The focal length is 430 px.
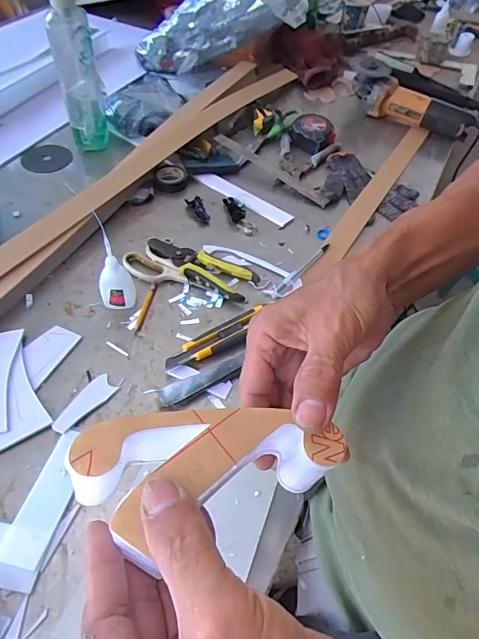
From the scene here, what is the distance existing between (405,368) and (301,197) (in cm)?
53.9

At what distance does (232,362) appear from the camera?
0.52m

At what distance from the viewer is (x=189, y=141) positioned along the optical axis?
79.2 cm

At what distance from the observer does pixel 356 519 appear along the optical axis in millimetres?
285

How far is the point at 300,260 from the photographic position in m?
0.66

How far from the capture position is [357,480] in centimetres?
28.3

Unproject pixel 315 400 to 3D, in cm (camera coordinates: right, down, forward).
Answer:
(4.0, 4.3, 23.1)

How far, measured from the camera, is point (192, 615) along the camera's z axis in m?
0.15

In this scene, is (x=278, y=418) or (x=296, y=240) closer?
(x=278, y=418)

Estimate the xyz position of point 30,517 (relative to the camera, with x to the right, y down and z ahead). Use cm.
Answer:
(-19.9, 18.9, 41.3)

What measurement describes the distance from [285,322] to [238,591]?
15.2cm

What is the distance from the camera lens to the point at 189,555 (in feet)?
0.55

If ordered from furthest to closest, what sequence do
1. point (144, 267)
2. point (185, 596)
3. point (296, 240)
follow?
1. point (296, 240)
2. point (144, 267)
3. point (185, 596)

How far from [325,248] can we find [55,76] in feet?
2.13

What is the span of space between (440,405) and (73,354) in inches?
17.00

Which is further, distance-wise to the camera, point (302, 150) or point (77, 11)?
point (302, 150)

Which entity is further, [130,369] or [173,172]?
[173,172]

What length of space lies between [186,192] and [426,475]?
0.63m

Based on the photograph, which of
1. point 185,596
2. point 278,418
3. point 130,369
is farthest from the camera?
point 130,369

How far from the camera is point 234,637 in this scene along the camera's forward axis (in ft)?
0.48

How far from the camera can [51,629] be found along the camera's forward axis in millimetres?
366

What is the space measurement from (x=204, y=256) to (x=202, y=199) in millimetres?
151

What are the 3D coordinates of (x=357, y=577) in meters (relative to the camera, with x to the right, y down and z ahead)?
(0.082, 0.179, 0.301)
